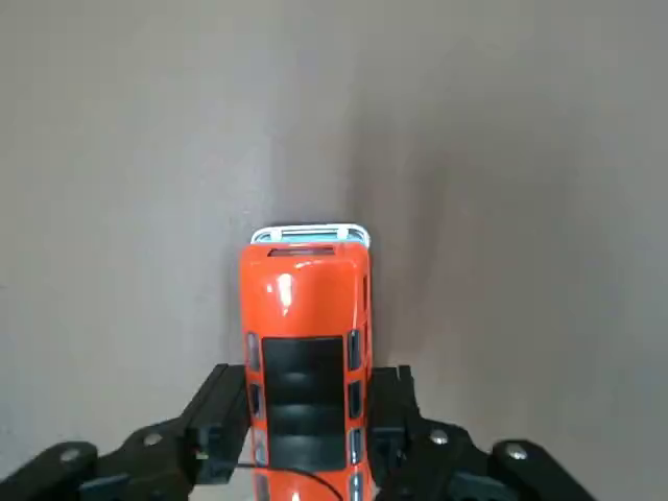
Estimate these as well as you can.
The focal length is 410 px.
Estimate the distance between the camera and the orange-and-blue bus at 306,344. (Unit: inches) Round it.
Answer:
about 5 inches
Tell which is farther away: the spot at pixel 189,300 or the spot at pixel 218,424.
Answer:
the spot at pixel 189,300
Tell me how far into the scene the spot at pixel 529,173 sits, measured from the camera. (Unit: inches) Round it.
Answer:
about 7 inches
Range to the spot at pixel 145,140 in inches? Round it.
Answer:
about 7 inches
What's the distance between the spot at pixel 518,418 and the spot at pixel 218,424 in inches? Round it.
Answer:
about 6 inches
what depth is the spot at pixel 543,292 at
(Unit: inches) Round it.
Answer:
about 7 inches
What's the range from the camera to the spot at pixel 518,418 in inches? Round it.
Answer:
about 8 inches
